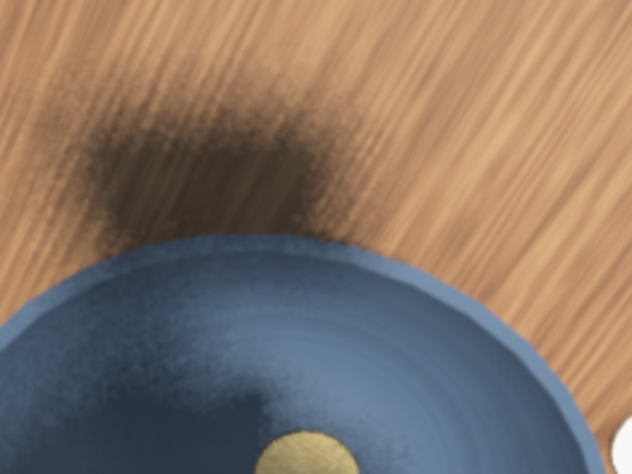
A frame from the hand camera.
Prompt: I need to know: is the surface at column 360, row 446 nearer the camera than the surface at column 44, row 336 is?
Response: No

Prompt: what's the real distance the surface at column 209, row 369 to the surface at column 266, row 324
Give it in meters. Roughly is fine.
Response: 0.02

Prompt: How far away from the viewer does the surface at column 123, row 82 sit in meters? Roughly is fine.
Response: 0.16

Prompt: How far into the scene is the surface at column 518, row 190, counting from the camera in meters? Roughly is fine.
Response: 0.16

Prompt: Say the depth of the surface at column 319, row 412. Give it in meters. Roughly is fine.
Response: 0.17

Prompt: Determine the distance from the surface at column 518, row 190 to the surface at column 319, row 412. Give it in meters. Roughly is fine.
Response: 0.06

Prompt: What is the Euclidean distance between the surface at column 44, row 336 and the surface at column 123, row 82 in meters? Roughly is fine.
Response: 0.05

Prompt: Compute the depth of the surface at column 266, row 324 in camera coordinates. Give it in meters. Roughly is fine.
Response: 0.16

